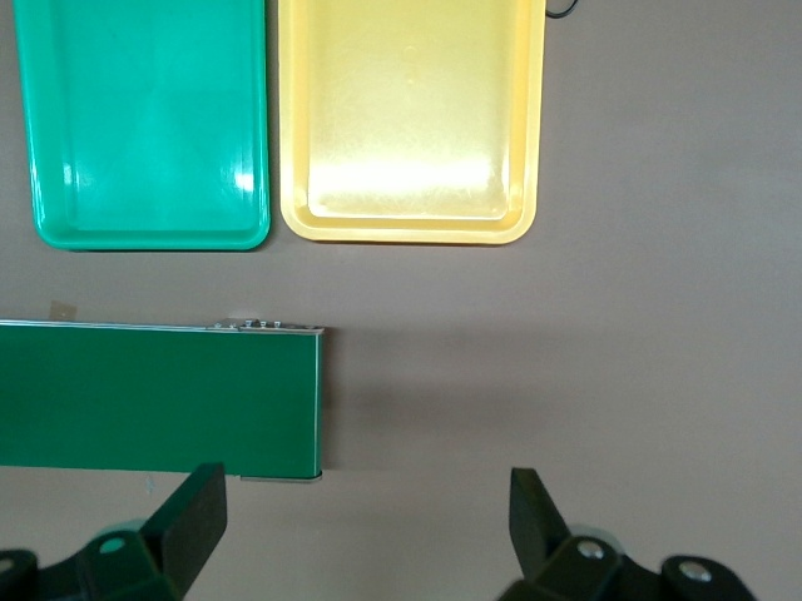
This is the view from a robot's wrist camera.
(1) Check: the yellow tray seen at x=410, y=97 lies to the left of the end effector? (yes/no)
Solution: no
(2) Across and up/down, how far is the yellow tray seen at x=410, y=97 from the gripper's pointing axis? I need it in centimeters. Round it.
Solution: The gripper should go 2 centimeters right and 24 centimeters up.
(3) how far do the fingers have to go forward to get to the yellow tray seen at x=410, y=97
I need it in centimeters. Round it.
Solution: It's 38 centimeters.
